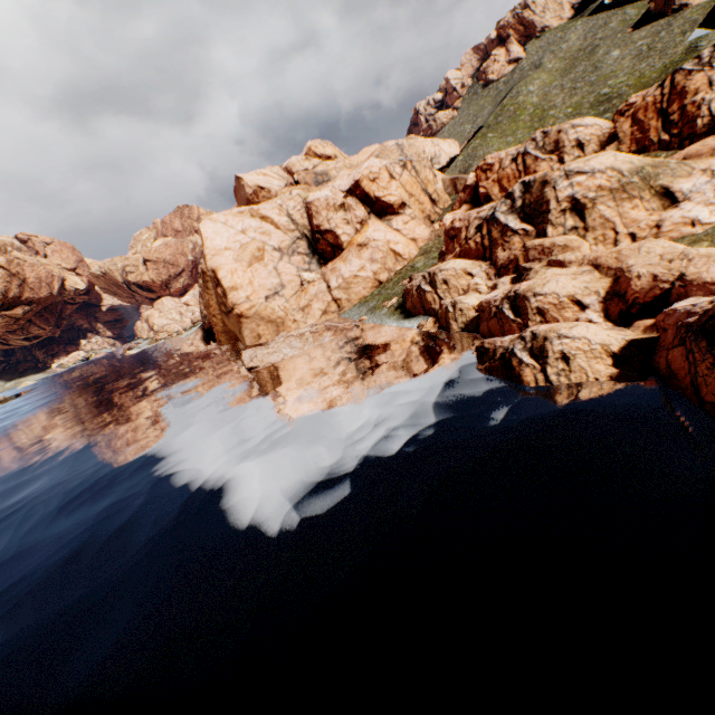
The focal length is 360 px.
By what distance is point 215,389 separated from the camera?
34.1 meters

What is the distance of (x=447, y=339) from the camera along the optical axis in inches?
1072

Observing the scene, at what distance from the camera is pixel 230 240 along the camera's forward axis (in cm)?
5553

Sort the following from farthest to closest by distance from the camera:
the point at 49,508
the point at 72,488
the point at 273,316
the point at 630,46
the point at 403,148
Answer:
the point at 630,46, the point at 403,148, the point at 273,316, the point at 72,488, the point at 49,508

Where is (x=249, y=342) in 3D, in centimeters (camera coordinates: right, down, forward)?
(-1530, -214, 5075)

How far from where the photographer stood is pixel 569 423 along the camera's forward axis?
13500mm

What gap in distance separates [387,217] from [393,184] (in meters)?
5.09

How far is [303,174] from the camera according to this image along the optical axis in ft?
217

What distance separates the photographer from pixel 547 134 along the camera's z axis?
48188 mm

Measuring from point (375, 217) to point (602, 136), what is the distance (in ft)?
105

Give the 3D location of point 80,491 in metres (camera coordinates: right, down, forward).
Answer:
(-16.59, 8.01, 21.45)

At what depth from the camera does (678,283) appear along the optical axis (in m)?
16.2

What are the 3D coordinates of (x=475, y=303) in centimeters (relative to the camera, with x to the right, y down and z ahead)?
(902, -415, 2736)

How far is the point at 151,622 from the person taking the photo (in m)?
10.8

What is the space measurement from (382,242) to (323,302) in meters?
12.8

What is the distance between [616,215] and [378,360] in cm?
1912

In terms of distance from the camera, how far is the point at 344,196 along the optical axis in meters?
59.3

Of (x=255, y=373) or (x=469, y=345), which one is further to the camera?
(x=255, y=373)

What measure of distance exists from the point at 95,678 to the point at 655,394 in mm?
20177

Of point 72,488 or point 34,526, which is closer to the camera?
point 34,526

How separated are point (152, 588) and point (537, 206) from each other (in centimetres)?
3223

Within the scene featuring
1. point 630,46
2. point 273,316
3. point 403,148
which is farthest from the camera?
point 630,46

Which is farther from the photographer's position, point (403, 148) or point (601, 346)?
point (403, 148)
